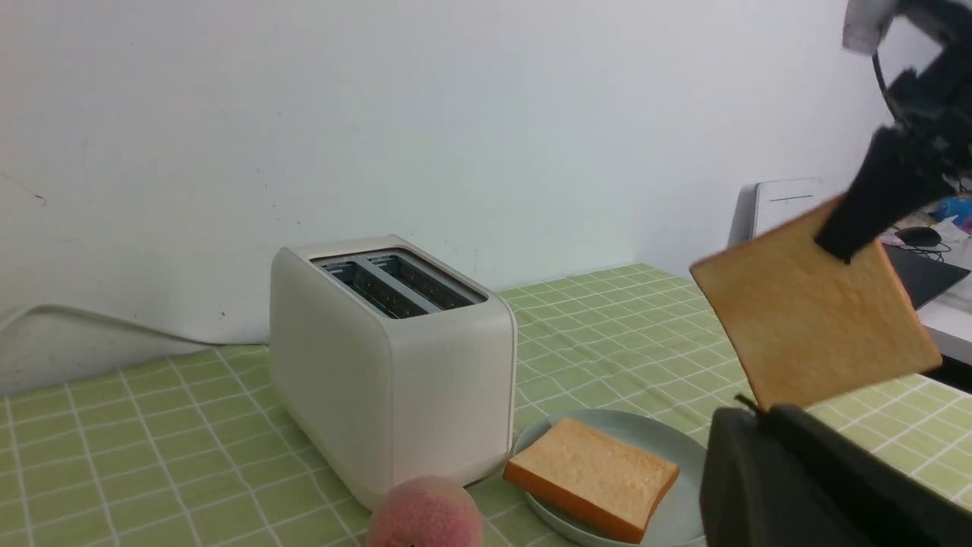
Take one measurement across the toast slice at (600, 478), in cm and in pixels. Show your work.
True size ≈ 11.1 cm
Edge pixels: (535, 442), (655, 508)
Apparent size = √((655 − 535)² + (508 − 442)²) = 137 px
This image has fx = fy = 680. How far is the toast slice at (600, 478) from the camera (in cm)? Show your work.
Distance = focal length × true size / apparent size = 680 × 11.1 / 137 = 55.1 cm
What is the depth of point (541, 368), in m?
0.820
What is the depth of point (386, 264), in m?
0.650
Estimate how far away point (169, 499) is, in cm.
53.1
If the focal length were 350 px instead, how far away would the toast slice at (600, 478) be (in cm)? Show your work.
Distance = focal length × true size / apparent size = 350 × 11.1 / 137 = 28.4 cm
